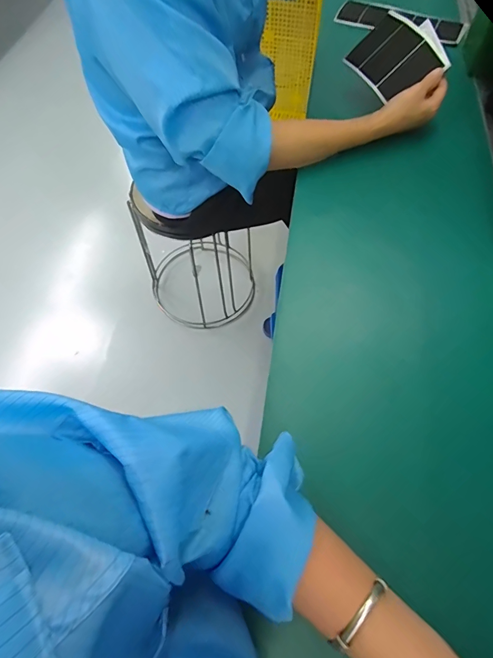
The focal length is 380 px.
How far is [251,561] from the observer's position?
28.7 cm

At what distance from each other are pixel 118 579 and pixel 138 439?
3.09 inches

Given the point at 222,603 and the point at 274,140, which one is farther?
the point at 274,140

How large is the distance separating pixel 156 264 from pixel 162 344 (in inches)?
14.64

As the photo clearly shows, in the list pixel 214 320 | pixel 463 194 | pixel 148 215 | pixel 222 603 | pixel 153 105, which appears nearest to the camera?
pixel 222 603

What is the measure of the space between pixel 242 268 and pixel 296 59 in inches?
41.36

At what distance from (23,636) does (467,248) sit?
1.907 ft

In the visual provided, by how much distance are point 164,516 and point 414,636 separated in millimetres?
178

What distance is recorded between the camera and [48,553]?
0.518ft

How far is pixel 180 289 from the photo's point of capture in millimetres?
1341

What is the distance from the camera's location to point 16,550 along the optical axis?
14.8 cm

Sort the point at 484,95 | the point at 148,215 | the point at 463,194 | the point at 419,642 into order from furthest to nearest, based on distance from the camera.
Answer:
the point at 148,215 > the point at 484,95 > the point at 463,194 > the point at 419,642

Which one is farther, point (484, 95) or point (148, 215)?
point (148, 215)

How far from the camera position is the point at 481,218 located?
1.773 ft

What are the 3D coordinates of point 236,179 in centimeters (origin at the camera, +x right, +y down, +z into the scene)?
(-1.6, -22.7, 57.3)

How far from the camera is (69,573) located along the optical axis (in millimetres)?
163

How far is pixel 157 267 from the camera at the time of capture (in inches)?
54.65

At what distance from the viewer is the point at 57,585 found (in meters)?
0.158

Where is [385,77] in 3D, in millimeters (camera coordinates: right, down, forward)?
(225, -408, 607)

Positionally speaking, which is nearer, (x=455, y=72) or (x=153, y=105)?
(x=153, y=105)

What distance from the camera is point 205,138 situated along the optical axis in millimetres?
520

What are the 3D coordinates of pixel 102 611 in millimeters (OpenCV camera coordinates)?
(-62, 120, 168)

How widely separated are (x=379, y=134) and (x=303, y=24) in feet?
4.336
